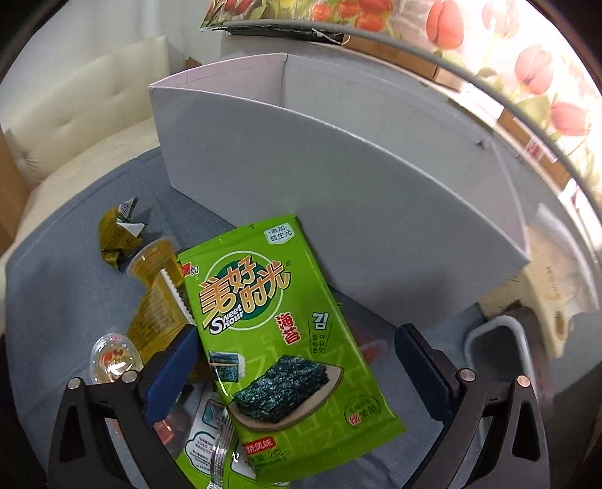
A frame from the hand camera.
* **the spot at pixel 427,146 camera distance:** 22 cm
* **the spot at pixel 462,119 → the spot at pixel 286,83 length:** 24 cm
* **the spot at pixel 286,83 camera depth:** 26 cm
